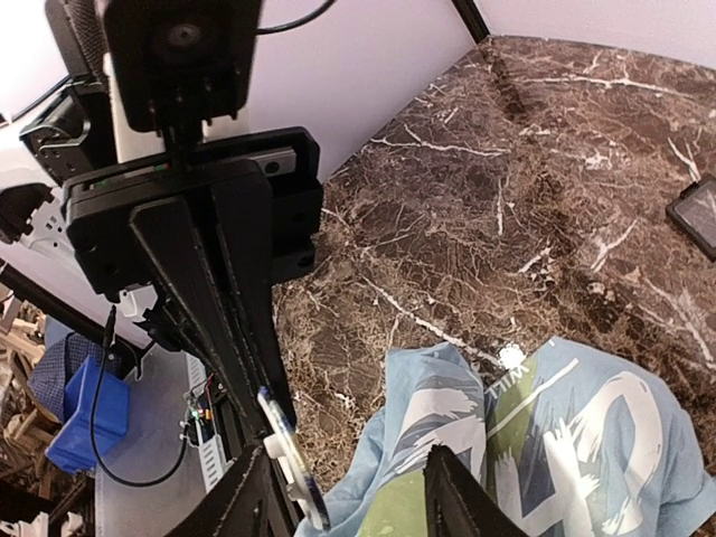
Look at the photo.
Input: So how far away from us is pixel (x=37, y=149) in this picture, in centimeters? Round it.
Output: 20 centimeters.
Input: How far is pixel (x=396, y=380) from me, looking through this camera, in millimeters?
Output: 303 millimeters.
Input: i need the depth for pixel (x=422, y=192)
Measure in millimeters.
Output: 495 millimeters.
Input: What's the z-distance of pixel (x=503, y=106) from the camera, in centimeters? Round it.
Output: 49 centimeters.
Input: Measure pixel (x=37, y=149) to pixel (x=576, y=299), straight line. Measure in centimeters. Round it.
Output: 44 centimeters.
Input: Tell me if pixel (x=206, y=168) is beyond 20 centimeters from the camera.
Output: Nope.
